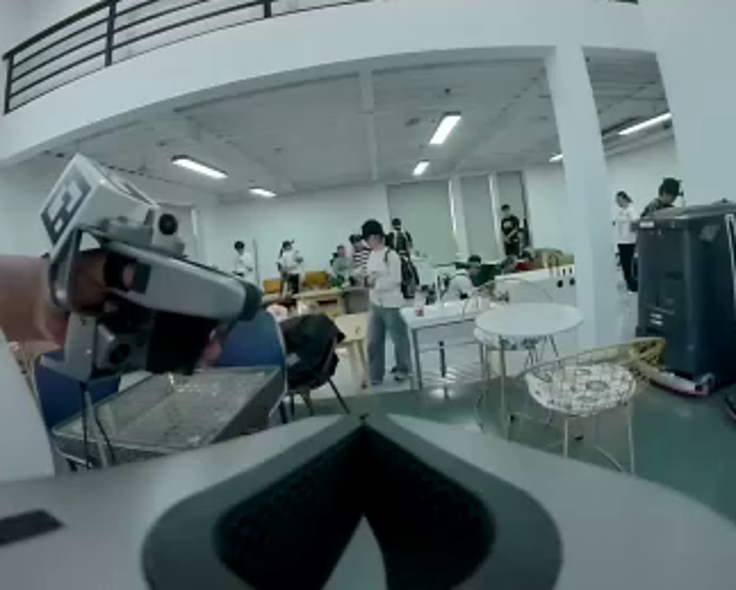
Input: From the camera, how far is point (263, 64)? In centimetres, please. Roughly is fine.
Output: 221 centimetres
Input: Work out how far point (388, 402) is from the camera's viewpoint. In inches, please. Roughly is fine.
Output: 95 inches
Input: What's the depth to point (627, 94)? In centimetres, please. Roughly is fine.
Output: 355 centimetres
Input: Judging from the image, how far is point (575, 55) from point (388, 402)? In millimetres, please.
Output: 2914 millimetres
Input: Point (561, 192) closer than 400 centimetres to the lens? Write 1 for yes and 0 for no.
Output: 0
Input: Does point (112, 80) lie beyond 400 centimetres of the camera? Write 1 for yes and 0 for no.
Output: 0
